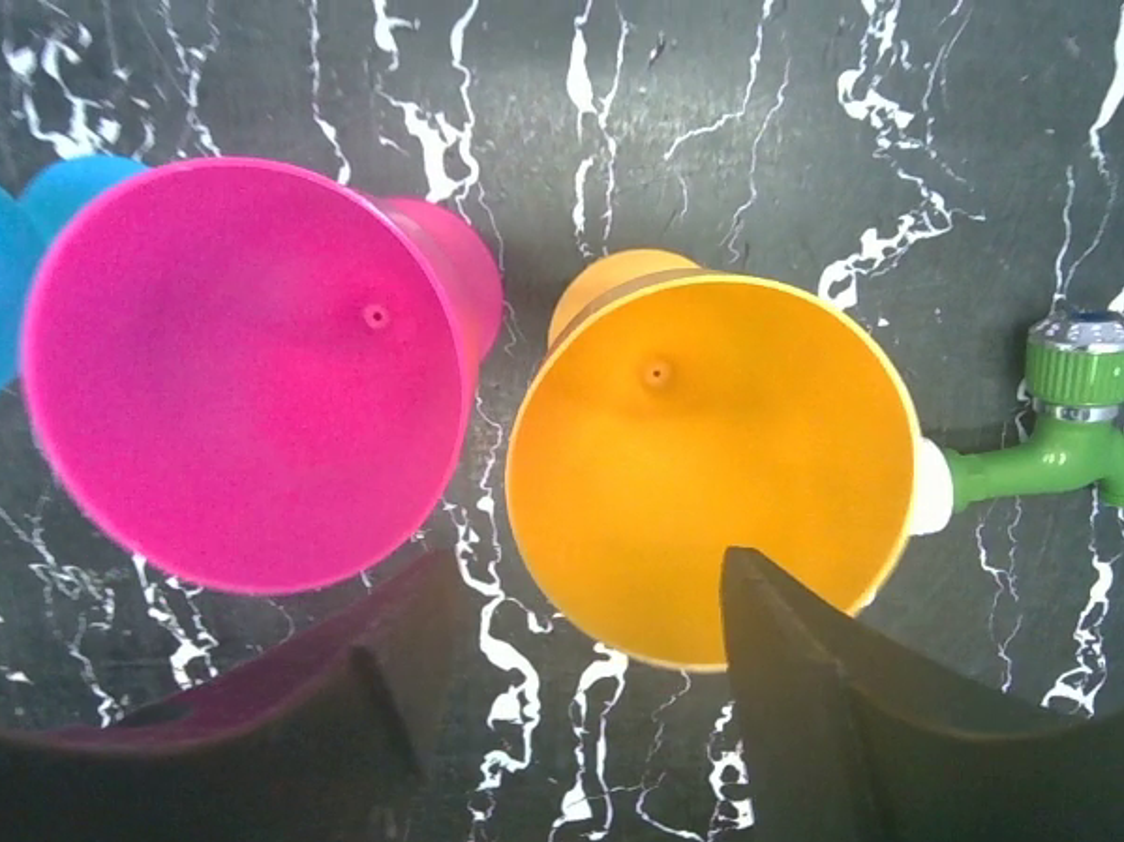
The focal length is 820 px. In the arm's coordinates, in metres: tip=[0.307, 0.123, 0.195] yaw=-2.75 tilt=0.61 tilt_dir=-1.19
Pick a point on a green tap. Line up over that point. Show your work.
Green tap: pixel (1072, 441)
Where the gripper would land: (562, 493)
Gap right in the image ~ 0.192 m
Gap up in the image ~ -0.020 m (measured parallel to the ground, though from here the point appears above the landing spot)
Image right, in the arm's axes = (cos(yaw), sin(yaw)) = (cos(-2.75), sin(-2.75)) = (-0.924, -0.382)
Image up, in the arm's axes = (-sin(yaw), cos(yaw)) = (0.382, -0.924)
Move = gap right * image right + gap up * image up = 0.192 * (-0.924, -0.382) + (-0.020) * (0.382, -0.924) = (-0.185, -0.055) m
New position = tip + move = (0.307, 0.123) + (-0.185, -0.055) = (0.122, 0.068) m
Distance to move = sqrt((-0.185)**2 + (-0.055)**2) = 0.193 m
Lined up already (within 0.02 m)? 0.193 >= 0.02, so no
